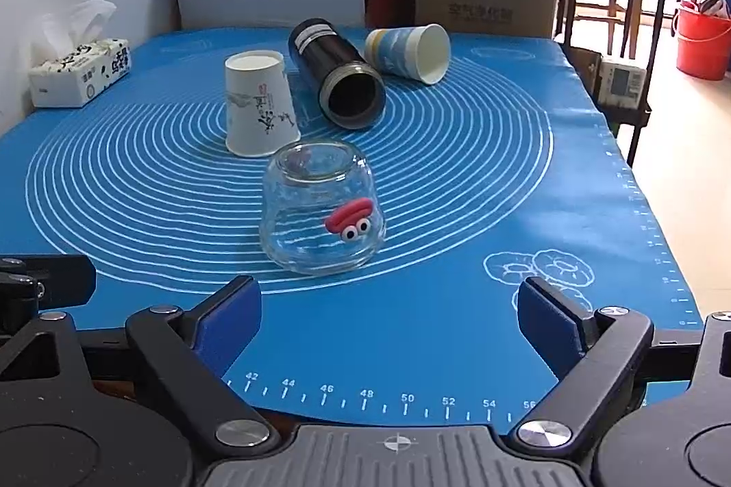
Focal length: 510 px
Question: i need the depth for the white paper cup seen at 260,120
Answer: 421 millimeters

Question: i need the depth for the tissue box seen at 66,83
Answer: 521 millimeters

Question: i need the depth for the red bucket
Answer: 1989 millimeters

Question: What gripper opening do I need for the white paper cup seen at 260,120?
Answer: 57 millimeters

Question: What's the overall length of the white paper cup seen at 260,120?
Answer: 93 millimeters

